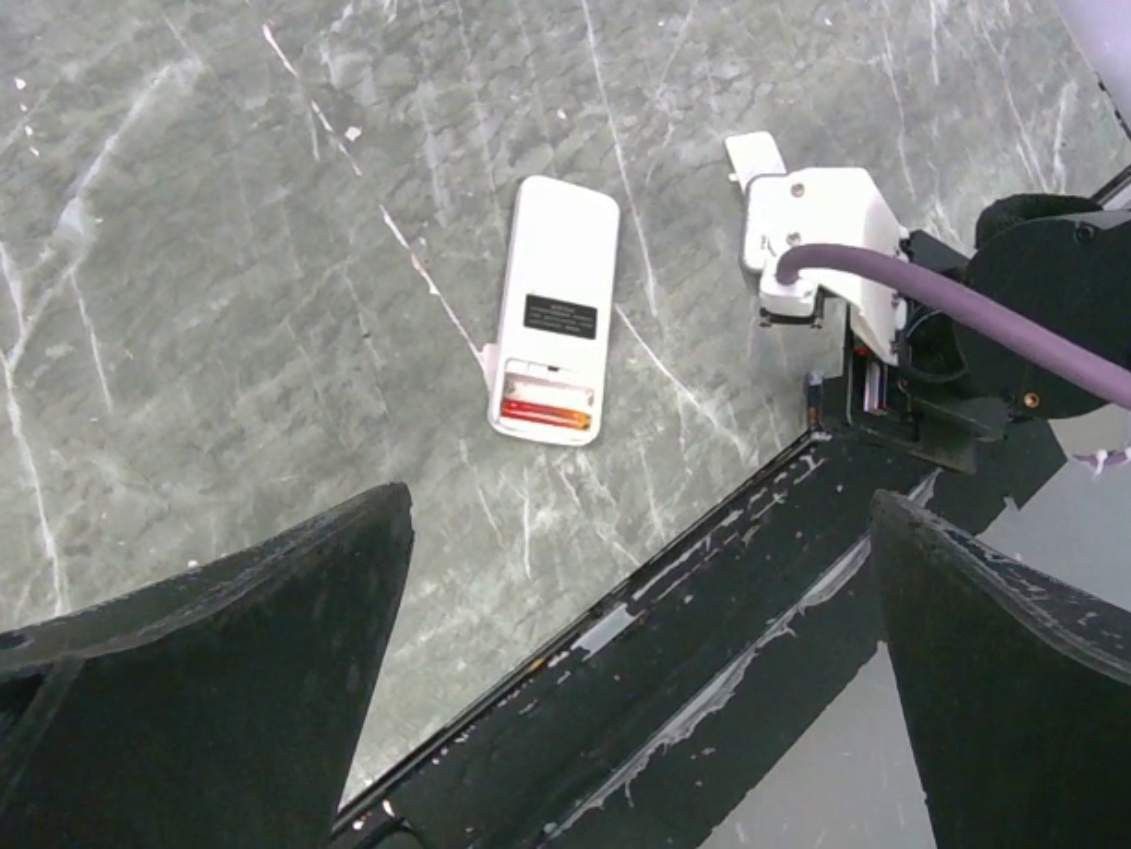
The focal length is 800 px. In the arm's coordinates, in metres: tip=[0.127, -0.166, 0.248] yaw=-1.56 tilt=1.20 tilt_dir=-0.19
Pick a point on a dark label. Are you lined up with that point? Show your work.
Dark label: at (565, 318)
Where the gripper would land if it went straight down: (413, 572)
Offset right in the image ≈ 0.057 m
Offset up in the image ≈ 0.123 m
Image right, in the arm's axes = (cos(yaw), sin(yaw)) = (cos(-1.56), sin(-1.56)) = (0.011, -1.000)
Image up, in the arm's axes = (-sin(yaw), cos(yaw)) = (1.000, 0.011)
Move = offset right × image right + offset up × image up = 0.057 × (0.011, -1.000) + 0.123 × (1.000, 0.011) = (0.124, -0.056) m
New position = tip + move = (0.127, -0.166) + (0.124, -0.056) = (0.251, -0.222) m
Distance to move = √(0.124² + (-0.056)²) = 0.136 m
Lined up (within 0.02 m)? 0.136 ≥ 0.02, so no
